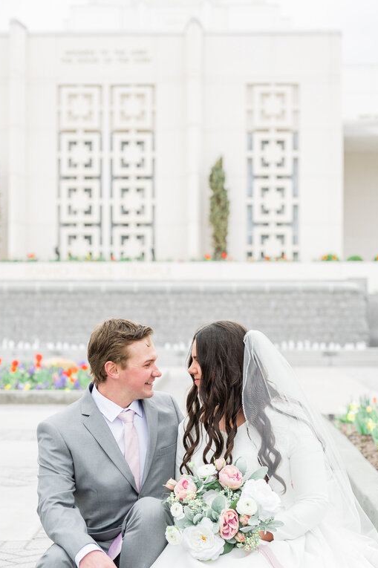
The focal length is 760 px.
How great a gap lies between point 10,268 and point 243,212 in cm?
685

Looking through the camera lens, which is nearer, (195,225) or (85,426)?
(85,426)

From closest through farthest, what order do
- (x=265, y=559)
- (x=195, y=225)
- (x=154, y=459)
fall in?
(x=265, y=559), (x=154, y=459), (x=195, y=225)

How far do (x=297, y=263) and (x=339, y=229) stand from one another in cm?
330

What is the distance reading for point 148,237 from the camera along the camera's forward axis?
2162cm

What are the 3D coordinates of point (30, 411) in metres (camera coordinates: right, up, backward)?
(-1.83, -1.48, -8.73)

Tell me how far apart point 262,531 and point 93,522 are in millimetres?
693

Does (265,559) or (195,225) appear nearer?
(265,559)

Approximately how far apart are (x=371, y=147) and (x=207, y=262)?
924 centimetres

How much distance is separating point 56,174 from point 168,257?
3945mm

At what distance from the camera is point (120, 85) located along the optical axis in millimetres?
21831

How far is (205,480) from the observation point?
8.13ft

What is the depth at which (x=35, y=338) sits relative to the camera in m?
15.9

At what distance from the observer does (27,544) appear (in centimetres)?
387

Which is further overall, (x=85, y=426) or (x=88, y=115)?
(x=88, y=115)

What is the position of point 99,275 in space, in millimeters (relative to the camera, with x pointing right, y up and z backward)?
(-2137, 190, -18286)

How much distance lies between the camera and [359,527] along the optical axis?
278 centimetres

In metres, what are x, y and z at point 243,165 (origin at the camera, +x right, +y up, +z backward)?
(1.55, 3.31, -21.67)

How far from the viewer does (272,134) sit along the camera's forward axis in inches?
858

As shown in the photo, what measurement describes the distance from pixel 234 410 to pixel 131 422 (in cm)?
45

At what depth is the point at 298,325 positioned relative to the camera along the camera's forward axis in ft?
52.7

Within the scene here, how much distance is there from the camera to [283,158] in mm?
21718

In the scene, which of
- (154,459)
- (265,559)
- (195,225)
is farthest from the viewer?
(195,225)
